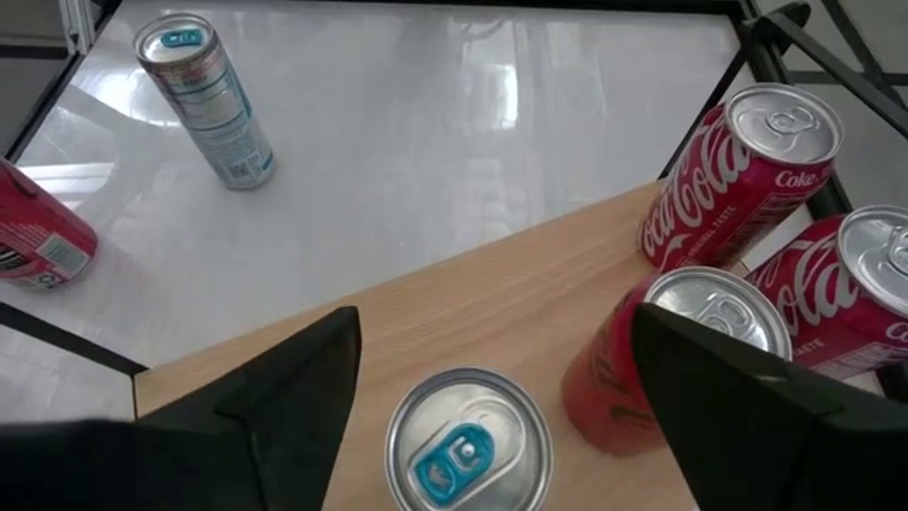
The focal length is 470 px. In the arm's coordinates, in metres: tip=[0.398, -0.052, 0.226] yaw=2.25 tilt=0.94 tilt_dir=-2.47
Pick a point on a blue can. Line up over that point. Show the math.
Blue can: at (466, 452)
Where the gripper would land: (483, 394)
Error right in the picture ≈ -0.006 m
Error up in the picture ≈ -0.017 m
Picture right, in the arm's axes = (cos(yaw), sin(yaw)) = (cos(2.25), sin(2.25)) = (-0.628, 0.778)
Picture up, in the arm's axes = (-sin(yaw), cos(yaw)) = (-0.778, -0.628)
Move = error right × picture right + error up × picture up = -0.006 × (-0.628, 0.778) + (-0.017) × (-0.778, -0.628) = (0.017, 0.006) m
Target = tip + move = (0.398, -0.052) + (0.017, 0.006) = (0.415, -0.046) m
Length of the move = √(0.017² + 0.006²) = 0.018 m
Lined up to begin with (within 0.02 m)? 0.018 < 0.02, so yes
